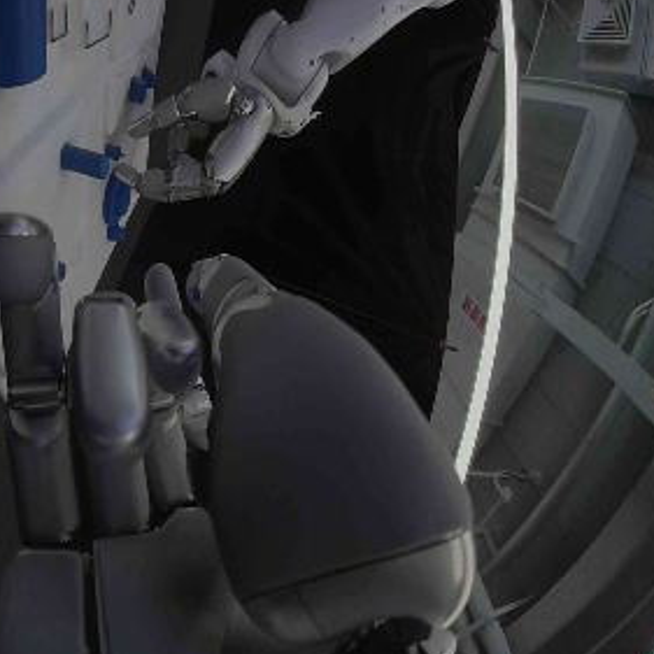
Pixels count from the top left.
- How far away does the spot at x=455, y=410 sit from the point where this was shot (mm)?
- 2881 millimetres
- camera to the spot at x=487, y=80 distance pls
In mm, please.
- 2913 millimetres
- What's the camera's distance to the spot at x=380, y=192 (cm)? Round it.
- 108 centimetres
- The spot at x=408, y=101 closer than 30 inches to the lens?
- No
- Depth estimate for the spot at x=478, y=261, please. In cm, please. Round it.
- 301 centimetres
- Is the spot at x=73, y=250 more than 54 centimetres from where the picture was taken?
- No
